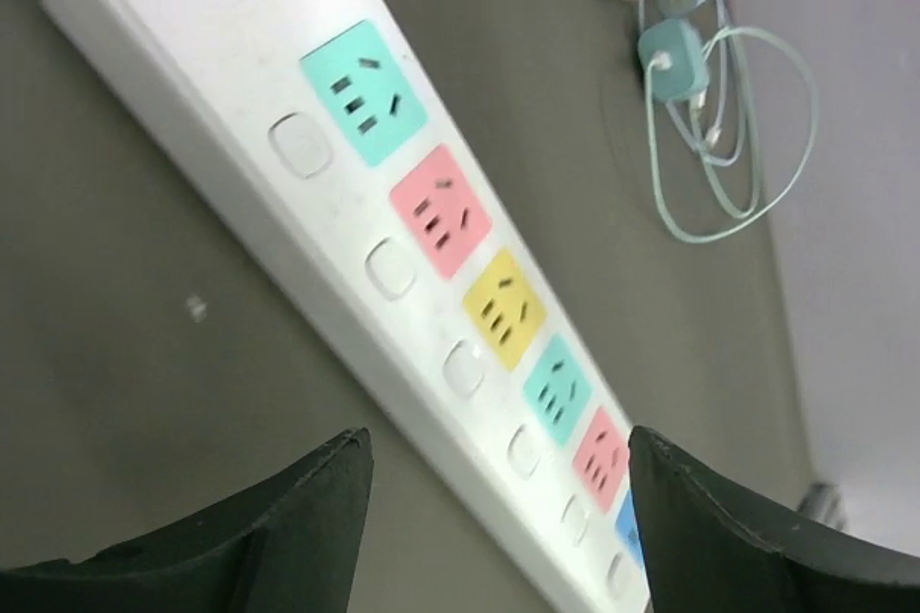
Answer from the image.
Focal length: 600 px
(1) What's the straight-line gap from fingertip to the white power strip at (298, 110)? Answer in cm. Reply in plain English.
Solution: Estimated at 10.3 cm.
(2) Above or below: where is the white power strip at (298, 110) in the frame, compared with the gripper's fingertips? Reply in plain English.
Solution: The white power strip at (298, 110) appears above the gripper's fingertips in the frame.
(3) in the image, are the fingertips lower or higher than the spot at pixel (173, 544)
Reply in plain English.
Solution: The fingertips are higher in the image.
